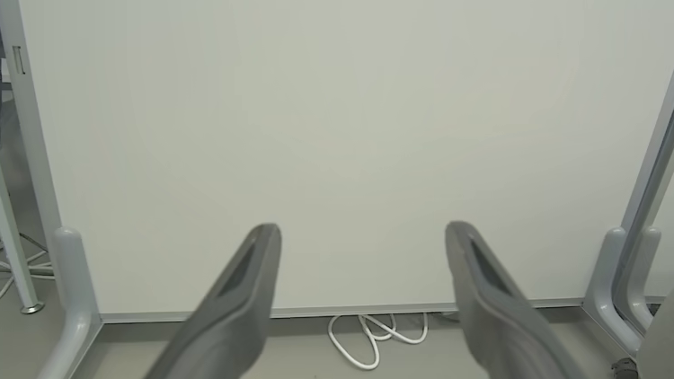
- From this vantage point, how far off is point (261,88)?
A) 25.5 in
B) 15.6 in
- A
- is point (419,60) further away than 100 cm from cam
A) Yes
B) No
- B
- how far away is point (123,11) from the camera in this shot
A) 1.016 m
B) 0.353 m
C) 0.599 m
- C
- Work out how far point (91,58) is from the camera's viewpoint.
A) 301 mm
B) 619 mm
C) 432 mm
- B
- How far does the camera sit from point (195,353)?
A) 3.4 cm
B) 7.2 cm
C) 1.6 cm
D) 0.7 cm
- B
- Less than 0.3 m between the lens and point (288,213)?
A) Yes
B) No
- B
